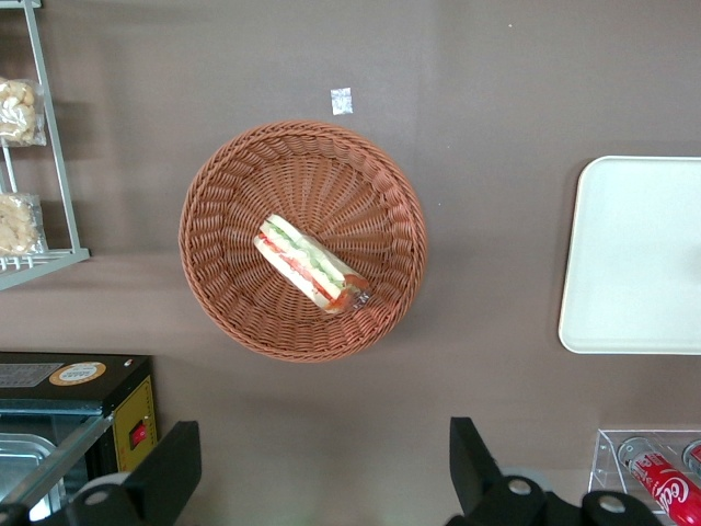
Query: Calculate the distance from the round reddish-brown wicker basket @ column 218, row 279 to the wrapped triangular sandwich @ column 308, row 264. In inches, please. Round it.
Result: 6 inches
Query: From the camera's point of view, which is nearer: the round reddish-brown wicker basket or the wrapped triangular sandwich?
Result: the wrapped triangular sandwich
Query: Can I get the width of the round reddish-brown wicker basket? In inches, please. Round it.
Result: 12 inches
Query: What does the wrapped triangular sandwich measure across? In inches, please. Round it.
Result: 2 inches
